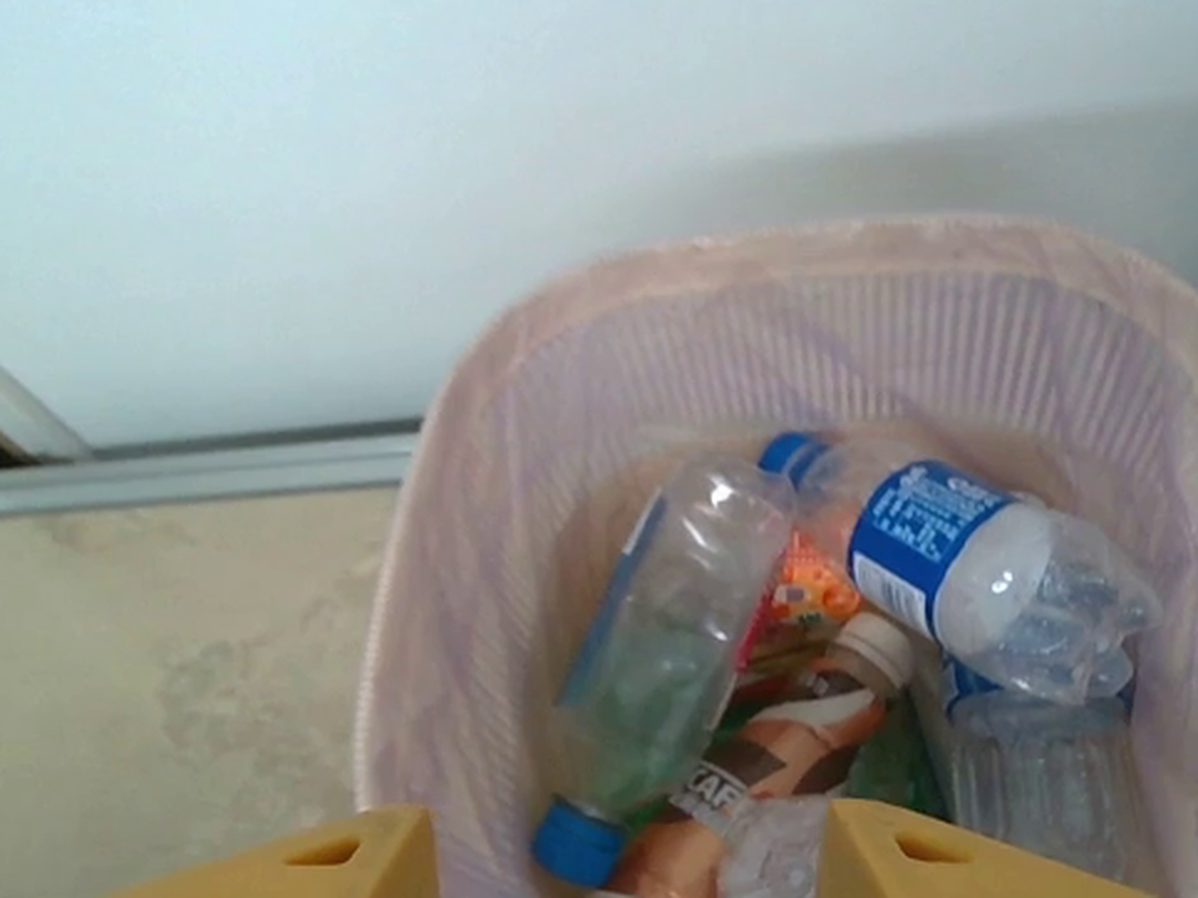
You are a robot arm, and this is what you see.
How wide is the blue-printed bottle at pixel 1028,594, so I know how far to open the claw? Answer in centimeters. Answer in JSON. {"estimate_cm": 5.4}
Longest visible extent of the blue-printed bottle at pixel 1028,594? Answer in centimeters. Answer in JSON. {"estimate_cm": 14.6}
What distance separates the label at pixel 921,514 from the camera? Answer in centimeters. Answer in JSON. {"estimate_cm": 32.7}
